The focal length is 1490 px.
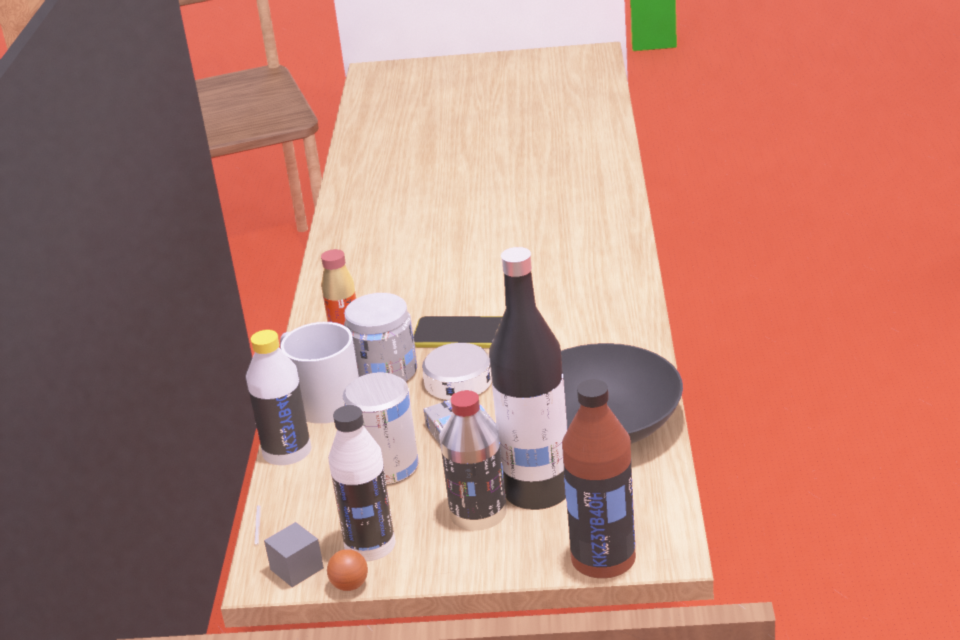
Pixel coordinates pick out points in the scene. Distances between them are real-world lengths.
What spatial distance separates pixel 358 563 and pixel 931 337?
2027 millimetres

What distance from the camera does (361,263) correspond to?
214.2cm

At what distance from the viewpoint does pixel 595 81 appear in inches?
103.16

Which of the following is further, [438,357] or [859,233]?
[859,233]

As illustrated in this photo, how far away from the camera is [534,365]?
60.52 inches

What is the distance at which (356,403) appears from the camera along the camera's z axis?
5.405 ft

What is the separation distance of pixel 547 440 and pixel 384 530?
0.648 feet

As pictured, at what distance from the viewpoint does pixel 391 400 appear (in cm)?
164.6

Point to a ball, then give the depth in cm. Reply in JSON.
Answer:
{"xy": [347, 570], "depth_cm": 152.6}

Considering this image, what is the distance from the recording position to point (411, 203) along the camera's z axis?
228.7 cm

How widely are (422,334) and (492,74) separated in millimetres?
880

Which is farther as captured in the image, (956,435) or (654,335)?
(956,435)

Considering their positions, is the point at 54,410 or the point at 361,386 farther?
the point at 54,410

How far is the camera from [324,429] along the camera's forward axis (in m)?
1.80

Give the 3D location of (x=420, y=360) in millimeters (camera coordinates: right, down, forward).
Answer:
(-76, 52, 1911)

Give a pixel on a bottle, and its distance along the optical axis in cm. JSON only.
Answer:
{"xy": [598, 487], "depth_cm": 146.9}

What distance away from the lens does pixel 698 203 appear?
3837mm

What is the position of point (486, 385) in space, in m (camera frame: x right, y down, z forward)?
(0.008, 0.081, 1.833)

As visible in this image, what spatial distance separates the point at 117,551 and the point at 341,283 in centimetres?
59.5
